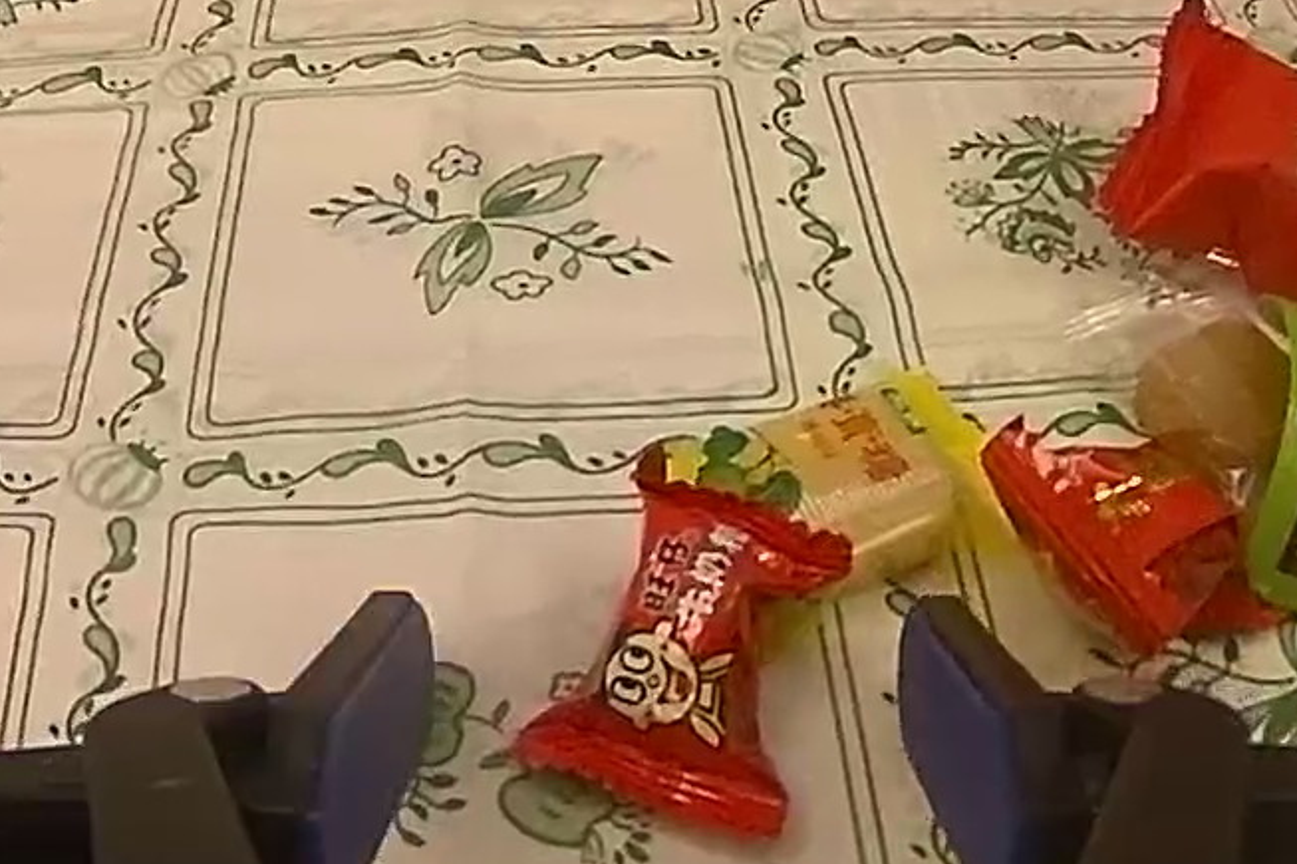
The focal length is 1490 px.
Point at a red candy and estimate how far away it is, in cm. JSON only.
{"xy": [668, 725], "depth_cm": 15.7}
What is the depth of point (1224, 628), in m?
0.178
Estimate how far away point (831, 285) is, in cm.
22.3
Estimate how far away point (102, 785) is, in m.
0.084
